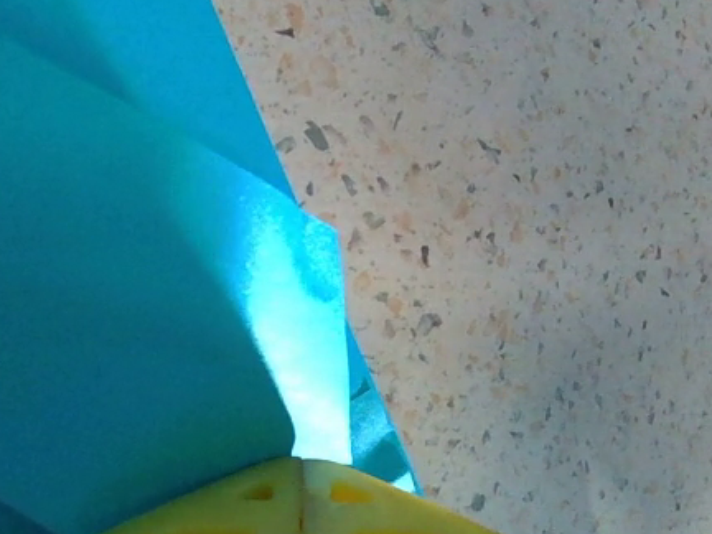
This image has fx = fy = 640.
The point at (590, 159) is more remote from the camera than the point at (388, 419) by 40 mm.
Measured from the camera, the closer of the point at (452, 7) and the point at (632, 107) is the point at (452, 7).
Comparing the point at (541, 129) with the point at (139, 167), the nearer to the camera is the point at (139, 167).
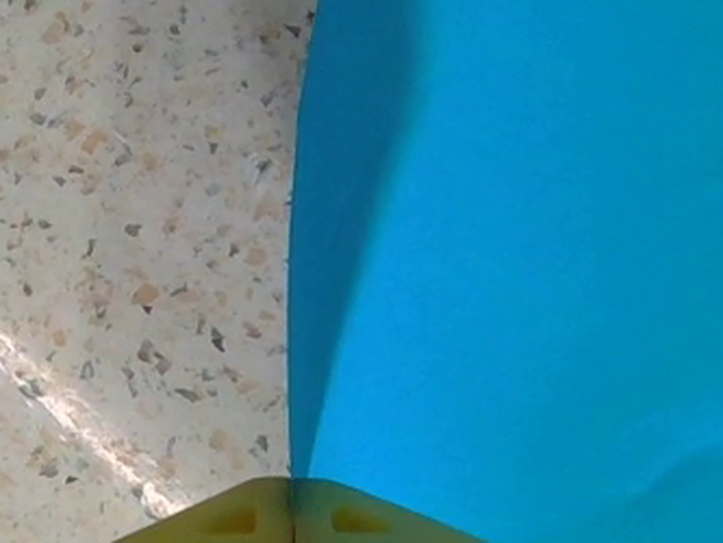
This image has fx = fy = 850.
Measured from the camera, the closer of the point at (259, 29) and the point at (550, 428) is the point at (550, 428).
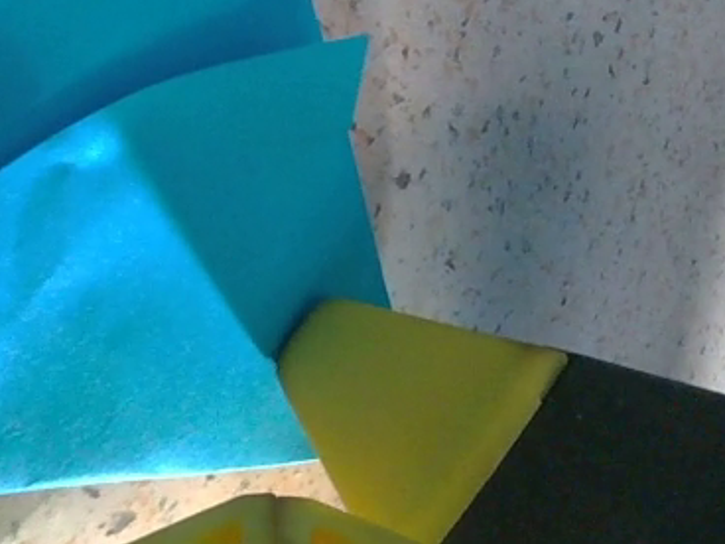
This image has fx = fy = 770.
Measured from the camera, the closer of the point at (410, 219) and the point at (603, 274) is the point at (410, 219).
